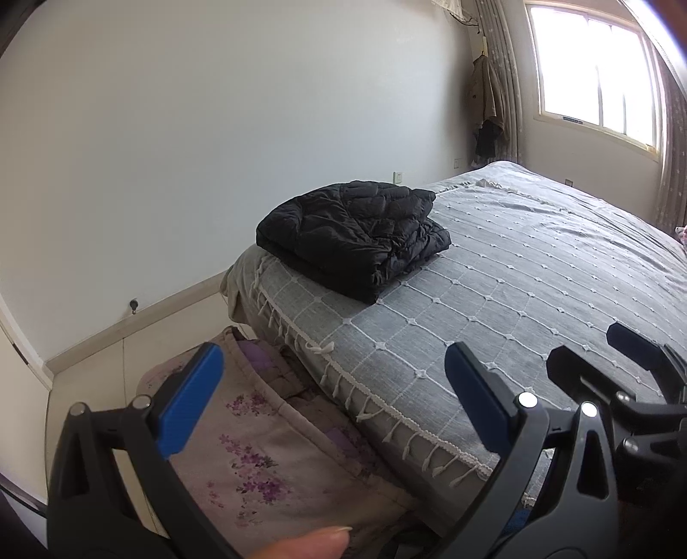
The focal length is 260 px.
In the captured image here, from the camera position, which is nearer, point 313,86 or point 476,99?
point 313,86

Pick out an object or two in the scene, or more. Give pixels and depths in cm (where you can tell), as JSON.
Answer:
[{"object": "window", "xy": [597, 73]}, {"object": "floral pink quilt", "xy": [266, 443], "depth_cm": 29.5}, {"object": "black quilted jacket", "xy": [354, 234], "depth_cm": 42.1}, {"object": "bed", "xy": [536, 280], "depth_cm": 40.7}, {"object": "white wall", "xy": [193, 151], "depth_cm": 93.5}]

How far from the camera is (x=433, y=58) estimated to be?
139.0cm

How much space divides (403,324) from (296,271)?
0.711ft

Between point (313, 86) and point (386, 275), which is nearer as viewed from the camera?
point (386, 275)

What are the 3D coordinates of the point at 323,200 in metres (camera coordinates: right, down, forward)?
(-0.019, -0.147, 0.509)

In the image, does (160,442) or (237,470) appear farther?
(237,470)

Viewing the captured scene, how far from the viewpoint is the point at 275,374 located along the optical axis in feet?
1.374

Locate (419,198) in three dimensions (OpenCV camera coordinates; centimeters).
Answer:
(17.0, -14.9, 48.3)

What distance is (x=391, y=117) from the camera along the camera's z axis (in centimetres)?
144.4

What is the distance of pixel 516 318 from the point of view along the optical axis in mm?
339

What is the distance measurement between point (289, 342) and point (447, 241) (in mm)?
361

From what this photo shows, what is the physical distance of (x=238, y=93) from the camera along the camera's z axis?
920 mm

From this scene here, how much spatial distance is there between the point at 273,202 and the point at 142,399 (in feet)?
4.247

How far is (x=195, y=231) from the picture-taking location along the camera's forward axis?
1.101 metres

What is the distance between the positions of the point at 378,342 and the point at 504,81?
2410 millimetres

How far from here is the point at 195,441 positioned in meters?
0.287

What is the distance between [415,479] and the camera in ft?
0.817
